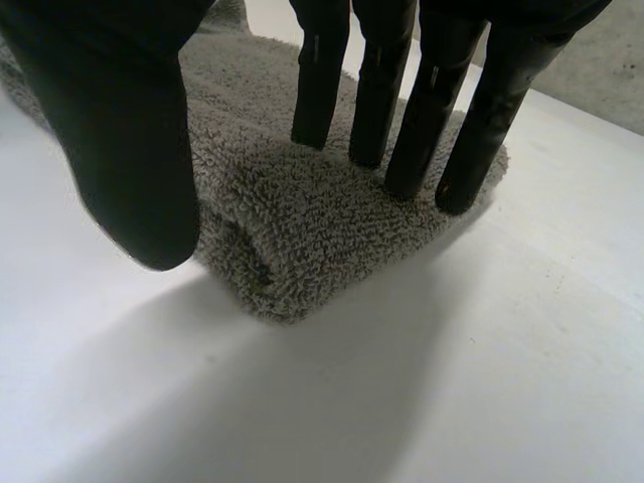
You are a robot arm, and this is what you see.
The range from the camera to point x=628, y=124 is 23.7 in.
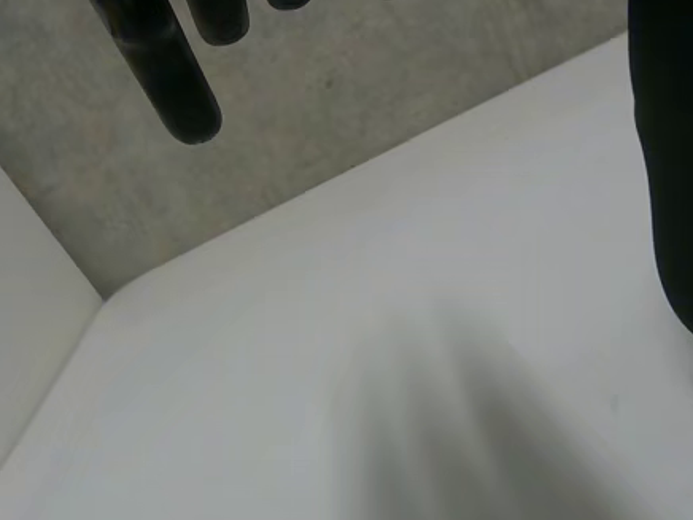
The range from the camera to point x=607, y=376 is 10.7 in.
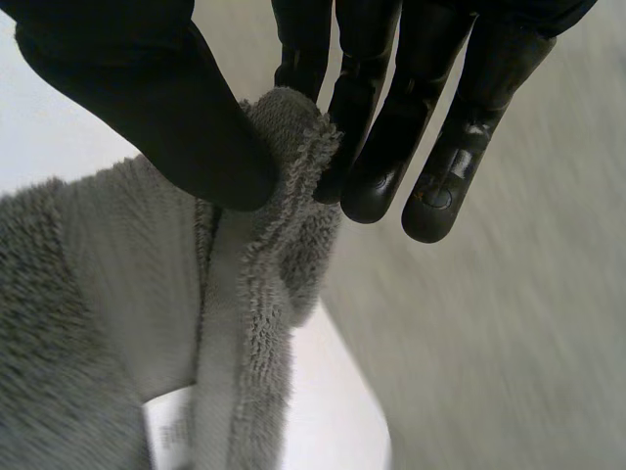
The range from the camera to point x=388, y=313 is 26.1 in.
